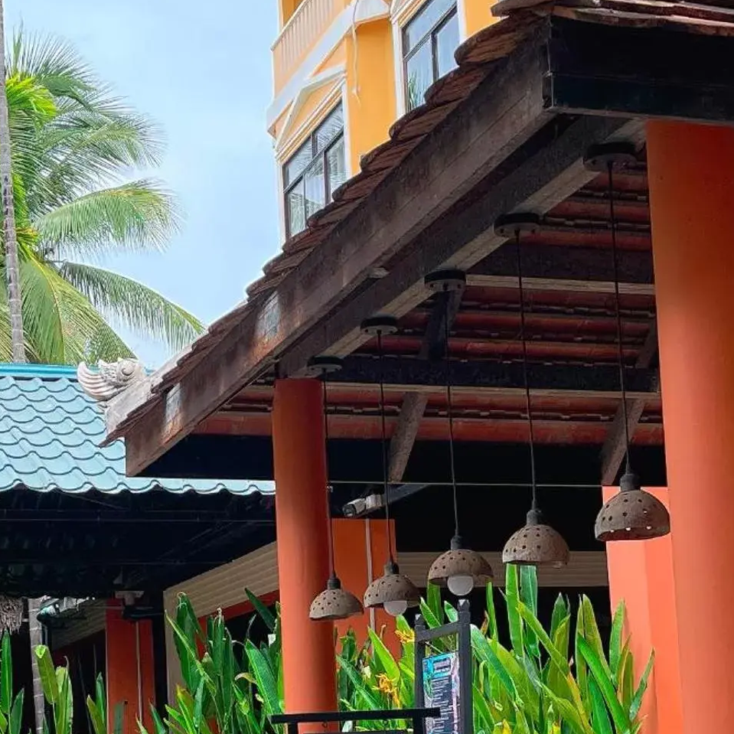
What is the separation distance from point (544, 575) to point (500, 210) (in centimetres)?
726

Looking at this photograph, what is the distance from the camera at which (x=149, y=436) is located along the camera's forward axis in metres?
7.92

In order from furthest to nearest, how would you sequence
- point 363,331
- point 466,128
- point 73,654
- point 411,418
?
point 73,654
point 411,418
point 363,331
point 466,128

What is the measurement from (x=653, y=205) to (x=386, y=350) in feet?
8.56

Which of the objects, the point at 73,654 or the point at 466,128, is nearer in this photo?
the point at 466,128

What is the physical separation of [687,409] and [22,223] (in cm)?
2282

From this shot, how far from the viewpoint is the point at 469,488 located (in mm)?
10033

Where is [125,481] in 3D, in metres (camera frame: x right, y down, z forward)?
(-1.58, 0.75, 10.56)

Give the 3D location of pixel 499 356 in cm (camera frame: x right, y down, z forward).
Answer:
(57, -4, 714)

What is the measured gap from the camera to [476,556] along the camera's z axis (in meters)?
6.47

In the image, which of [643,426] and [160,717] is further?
[160,717]

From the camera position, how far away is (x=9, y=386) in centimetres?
1248

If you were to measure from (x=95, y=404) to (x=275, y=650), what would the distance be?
2.77 metres

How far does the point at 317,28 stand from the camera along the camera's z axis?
18553mm

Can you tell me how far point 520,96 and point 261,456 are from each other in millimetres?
4375

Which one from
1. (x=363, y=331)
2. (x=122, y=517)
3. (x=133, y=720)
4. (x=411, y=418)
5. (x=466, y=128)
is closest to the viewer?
(x=466, y=128)

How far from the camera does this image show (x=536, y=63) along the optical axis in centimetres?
405

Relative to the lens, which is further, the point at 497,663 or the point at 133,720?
the point at 133,720

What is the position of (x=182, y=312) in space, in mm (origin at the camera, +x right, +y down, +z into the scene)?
(-3369, -985, 29728)

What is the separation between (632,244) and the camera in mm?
6263

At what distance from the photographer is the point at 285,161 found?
1982 cm

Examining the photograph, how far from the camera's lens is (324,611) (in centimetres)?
681

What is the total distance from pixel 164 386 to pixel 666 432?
363cm
